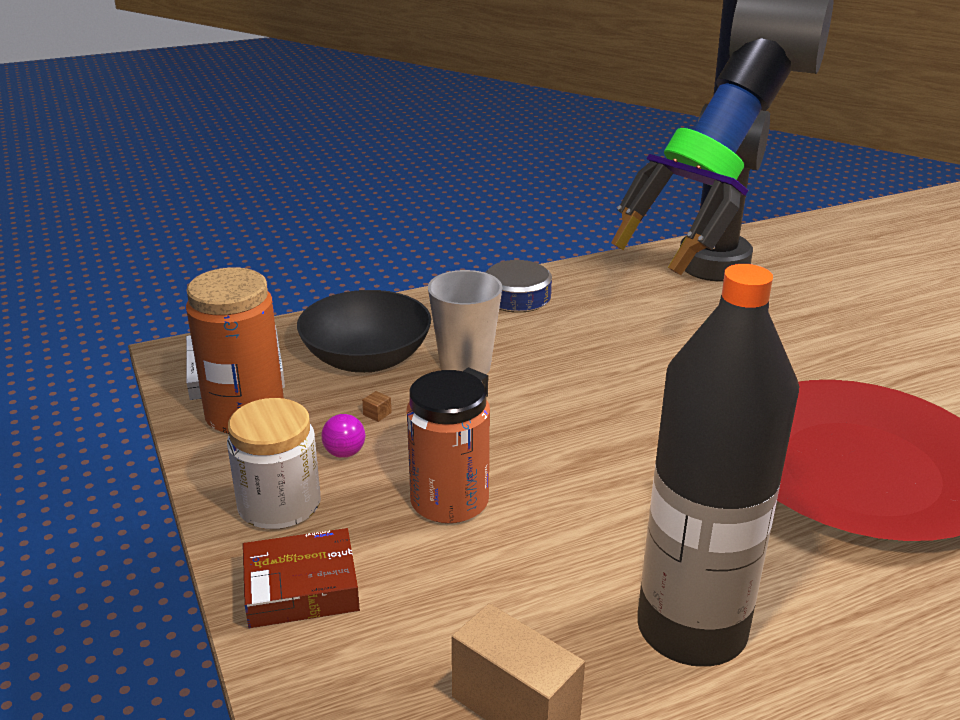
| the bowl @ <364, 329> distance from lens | 118.0 centimetres. |
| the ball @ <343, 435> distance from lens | 95.6 centimetres. |
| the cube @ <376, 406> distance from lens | 102.4 centimetres. |
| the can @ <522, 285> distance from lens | 122.2 centimetres. |
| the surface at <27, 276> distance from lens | 282.7 centimetres. |
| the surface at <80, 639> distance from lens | 168.1 centimetres. |
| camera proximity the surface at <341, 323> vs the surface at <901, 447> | The surface at <901, 447>. |
